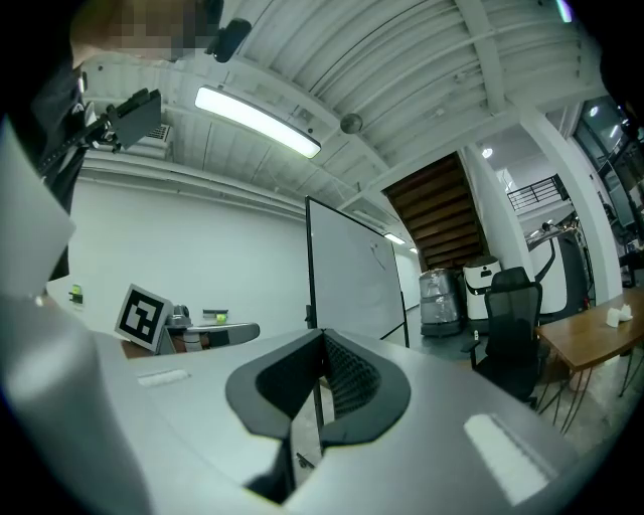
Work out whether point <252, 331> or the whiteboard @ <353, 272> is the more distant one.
the whiteboard @ <353, 272>
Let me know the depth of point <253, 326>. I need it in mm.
188 mm
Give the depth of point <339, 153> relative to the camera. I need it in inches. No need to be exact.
69 in
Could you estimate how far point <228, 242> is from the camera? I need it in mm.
1918 mm
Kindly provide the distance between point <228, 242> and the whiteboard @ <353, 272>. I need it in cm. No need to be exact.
182 cm
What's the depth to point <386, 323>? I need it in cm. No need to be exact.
106 cm
